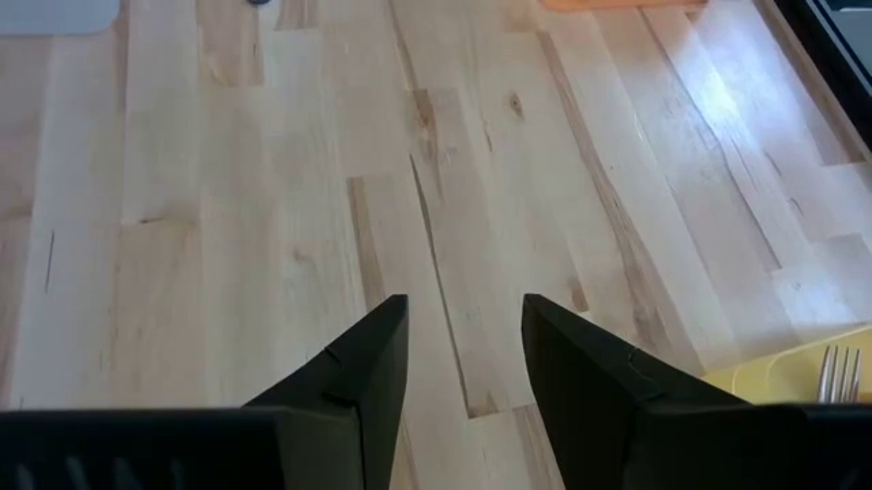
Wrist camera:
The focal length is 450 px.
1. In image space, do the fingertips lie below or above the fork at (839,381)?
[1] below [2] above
[2] above
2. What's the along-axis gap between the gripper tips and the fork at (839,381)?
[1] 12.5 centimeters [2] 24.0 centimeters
[1] 12.5 centimeters
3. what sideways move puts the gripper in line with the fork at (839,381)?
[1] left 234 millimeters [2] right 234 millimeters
[2] right 234 millimeters
